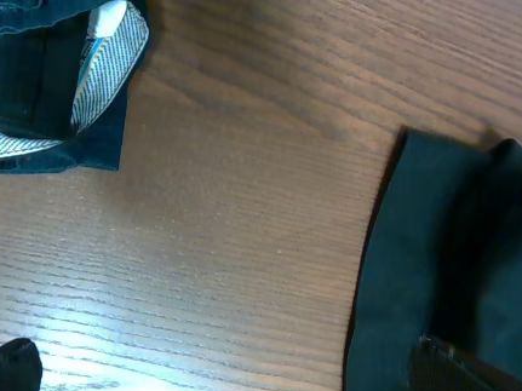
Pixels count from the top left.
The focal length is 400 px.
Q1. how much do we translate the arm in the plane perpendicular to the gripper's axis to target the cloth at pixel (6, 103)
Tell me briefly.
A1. I'd say 0.094 meters to the left and 0.043 meters up.

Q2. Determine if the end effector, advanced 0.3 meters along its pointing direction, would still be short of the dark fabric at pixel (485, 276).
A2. no

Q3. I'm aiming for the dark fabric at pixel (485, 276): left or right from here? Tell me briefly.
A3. Going by the photo, right.

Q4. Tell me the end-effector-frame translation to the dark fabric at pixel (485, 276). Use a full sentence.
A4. It's 0.192 meters to the right, 0.093 meters down and 0.170 meters forward.

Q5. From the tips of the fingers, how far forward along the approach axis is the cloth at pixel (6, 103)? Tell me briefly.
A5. 0.102 meters ahead.

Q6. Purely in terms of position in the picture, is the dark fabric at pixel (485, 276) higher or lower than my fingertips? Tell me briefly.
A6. In the picture, the dark fabric at pixel (485, 276) appears higher than the fingertips.

